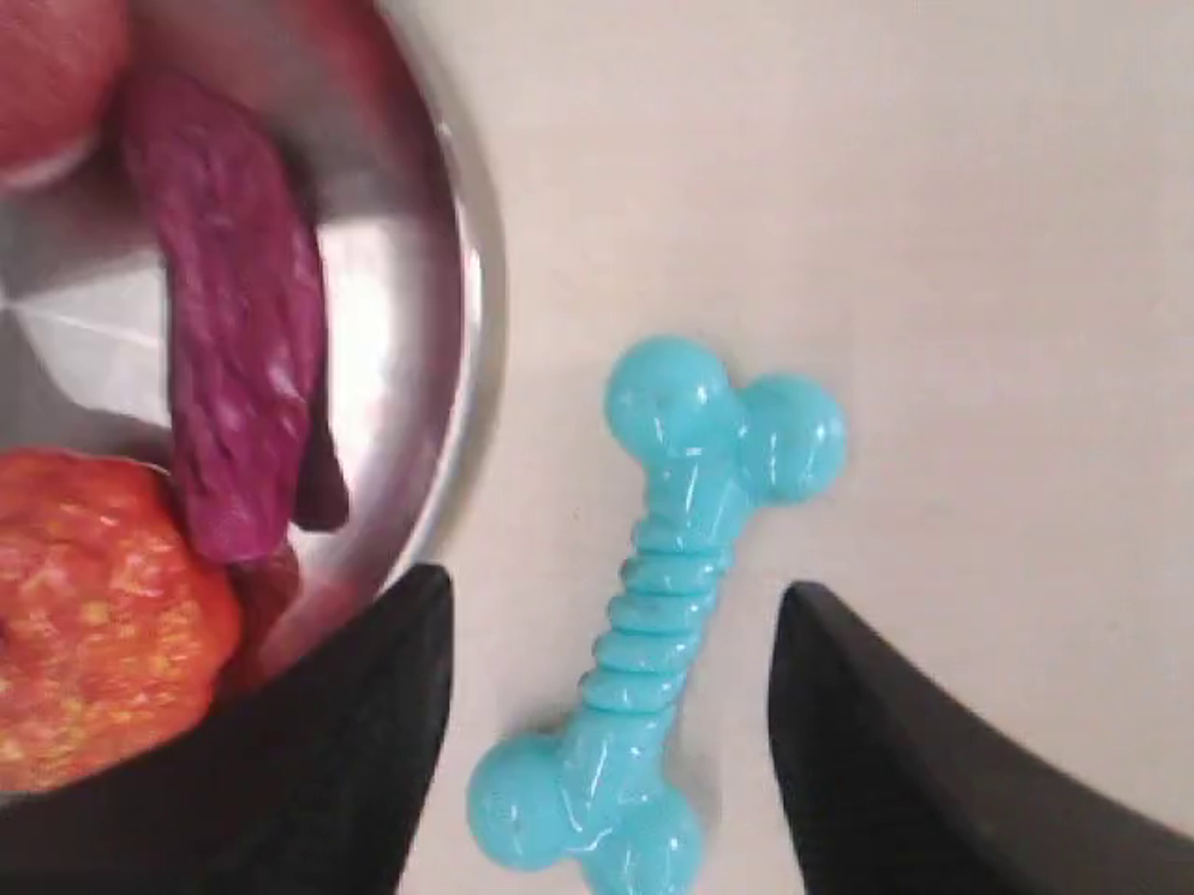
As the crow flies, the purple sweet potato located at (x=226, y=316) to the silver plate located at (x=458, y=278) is 6cm.
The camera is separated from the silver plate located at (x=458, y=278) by 24cm.
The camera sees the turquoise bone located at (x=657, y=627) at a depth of 23cm.
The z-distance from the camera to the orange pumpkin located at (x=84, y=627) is 20cm.
